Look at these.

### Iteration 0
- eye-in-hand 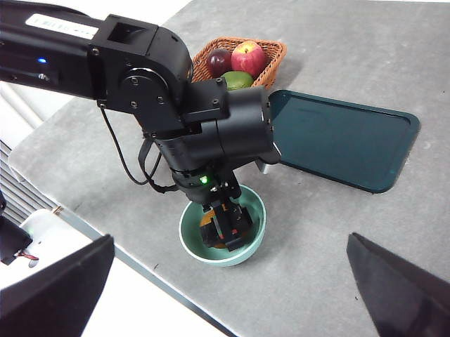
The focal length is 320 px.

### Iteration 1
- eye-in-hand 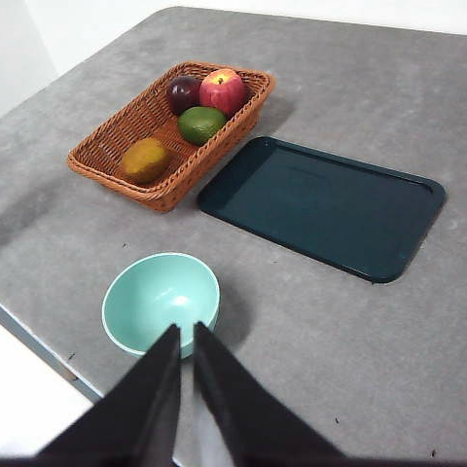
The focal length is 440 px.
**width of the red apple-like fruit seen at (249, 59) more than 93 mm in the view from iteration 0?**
no

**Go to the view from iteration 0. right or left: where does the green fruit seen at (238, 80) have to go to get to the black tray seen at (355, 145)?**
right

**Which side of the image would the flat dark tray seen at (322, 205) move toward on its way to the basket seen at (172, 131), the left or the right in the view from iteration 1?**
left

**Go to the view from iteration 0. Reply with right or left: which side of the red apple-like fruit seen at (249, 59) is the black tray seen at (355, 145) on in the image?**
right

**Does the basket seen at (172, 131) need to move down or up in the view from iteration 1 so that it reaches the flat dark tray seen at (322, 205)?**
down

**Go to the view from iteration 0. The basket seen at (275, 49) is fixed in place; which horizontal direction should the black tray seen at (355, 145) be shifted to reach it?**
left

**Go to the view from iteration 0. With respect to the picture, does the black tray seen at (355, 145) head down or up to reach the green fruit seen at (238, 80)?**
up

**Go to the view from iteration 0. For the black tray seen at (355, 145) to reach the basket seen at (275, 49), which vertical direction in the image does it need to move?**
up

